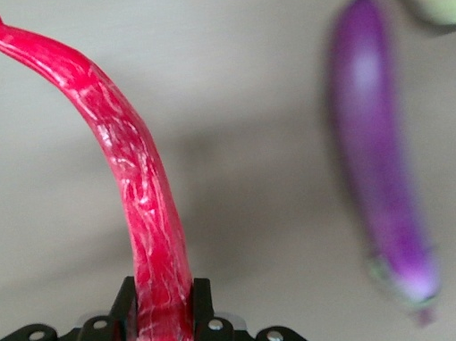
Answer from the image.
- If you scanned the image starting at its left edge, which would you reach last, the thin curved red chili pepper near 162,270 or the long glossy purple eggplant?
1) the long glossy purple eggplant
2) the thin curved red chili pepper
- 1)
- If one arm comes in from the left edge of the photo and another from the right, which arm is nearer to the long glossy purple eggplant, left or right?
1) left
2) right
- 2)
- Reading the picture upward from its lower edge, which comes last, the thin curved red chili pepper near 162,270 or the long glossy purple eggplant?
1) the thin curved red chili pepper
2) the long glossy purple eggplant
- 2)
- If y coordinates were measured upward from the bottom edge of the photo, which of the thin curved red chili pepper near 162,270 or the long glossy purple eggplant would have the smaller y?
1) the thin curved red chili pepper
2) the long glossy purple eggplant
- 1)
